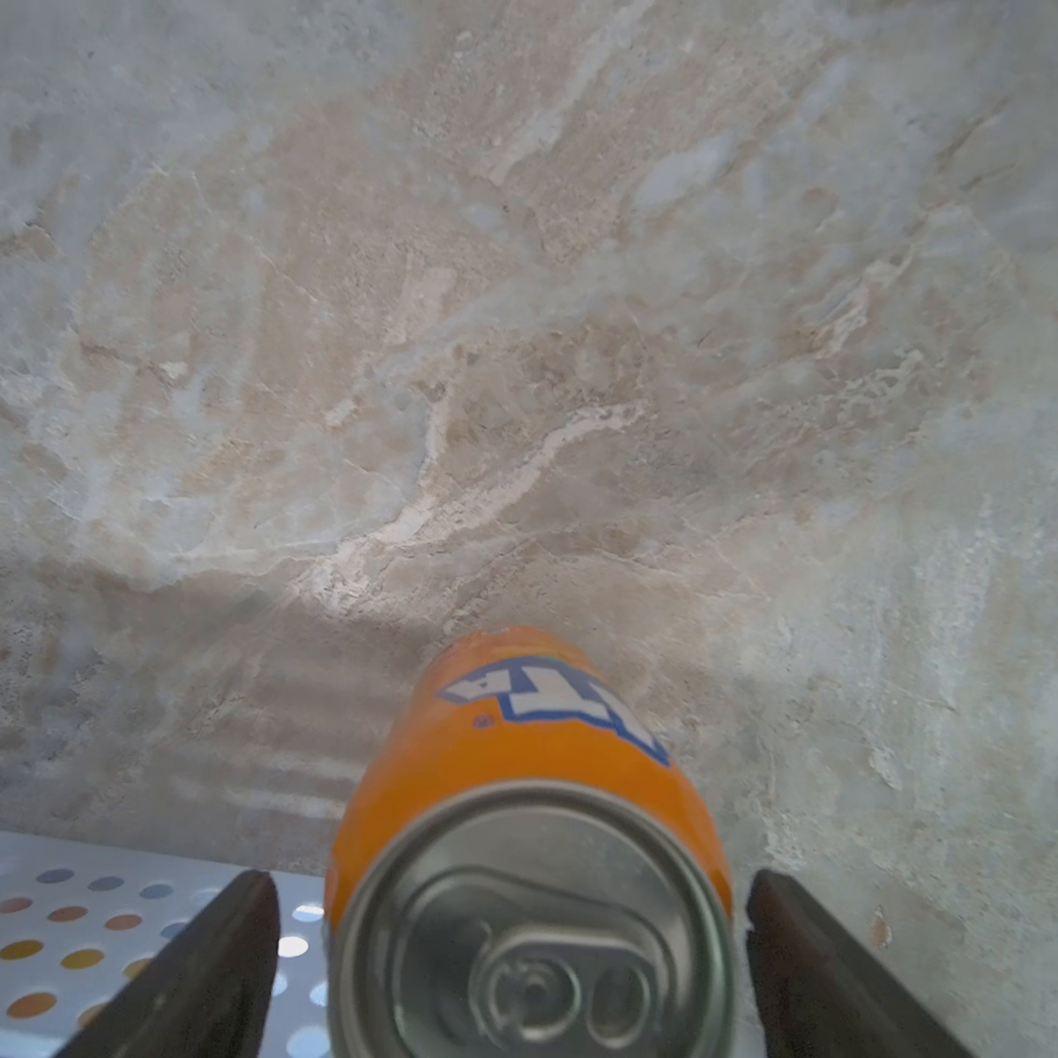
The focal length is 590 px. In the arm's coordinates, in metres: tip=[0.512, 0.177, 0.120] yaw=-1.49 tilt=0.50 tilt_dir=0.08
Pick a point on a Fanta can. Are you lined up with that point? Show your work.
Fanta can: pixel (528, 883)
Going straight down, the gripper lands at: (514, 901)
Offset right in the image ≈ 0.002 m
Offset up in the image ≈ 0.010 m
Image right, in the arm's axes = (cos(yaw), sin(yaw)) = (cos(-1.49), sin(-1.49)) = (0.081, -0.997)
Image up, in the arm's axes = (-sin(yaw), cos(yaw)) = (0.997, 0.081)
Move = offset right · image right + offset up · image up = 0.002 · (0.081, -0.997) + 0.010 · (0.997, 0.081) = (0.010, -0.001) m
Target = tip + move = (0.512, 0.177) + (0.010, -0.001) = (0.522, 0.176) m
Length of the move = √(0.010² + (-0.001)²) = 0.010 m
Lined up (within 0.02 m)? 0.010 < 0.02, so yes
